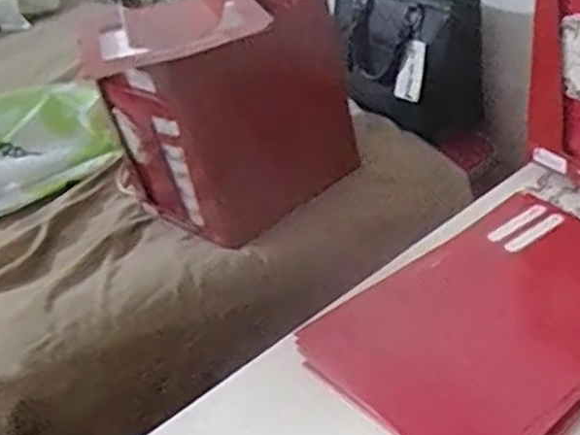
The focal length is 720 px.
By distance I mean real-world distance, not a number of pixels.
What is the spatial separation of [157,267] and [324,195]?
0.776ft

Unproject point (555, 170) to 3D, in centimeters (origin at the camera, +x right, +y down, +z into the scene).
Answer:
(24.2, -4.3, 64.3)

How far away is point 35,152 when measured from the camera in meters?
1.070

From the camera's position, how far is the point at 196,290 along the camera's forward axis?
80.6 centimetres

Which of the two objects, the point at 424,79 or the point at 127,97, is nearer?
the point at 127,97

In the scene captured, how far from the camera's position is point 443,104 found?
1.072 meters

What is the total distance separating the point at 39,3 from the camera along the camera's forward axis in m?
1.730

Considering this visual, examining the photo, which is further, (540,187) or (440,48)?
(440,48)

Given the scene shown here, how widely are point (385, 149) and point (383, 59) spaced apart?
151 millimetres

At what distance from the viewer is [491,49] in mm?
1035

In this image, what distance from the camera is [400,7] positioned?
1051mm

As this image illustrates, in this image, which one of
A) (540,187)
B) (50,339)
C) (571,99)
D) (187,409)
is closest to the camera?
(187,409)

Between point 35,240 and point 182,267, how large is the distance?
231 millimetres

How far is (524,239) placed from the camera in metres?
0.597

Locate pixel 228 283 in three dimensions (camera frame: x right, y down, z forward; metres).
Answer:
(-0.068, 0.074, 0.822)

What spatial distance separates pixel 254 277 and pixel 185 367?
126mm

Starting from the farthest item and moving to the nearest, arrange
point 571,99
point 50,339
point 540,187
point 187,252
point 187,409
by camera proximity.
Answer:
point 187,252
point 50,339
point 540,187
point 571,99
point 187,409

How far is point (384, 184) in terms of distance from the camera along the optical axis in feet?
3.152

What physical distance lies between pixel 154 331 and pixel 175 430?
280 millimetres

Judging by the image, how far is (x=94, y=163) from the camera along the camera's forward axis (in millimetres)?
1087

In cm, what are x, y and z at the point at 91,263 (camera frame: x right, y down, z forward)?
(-22.6, 5.4, 85.2)

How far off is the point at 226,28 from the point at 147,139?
8.41 inches
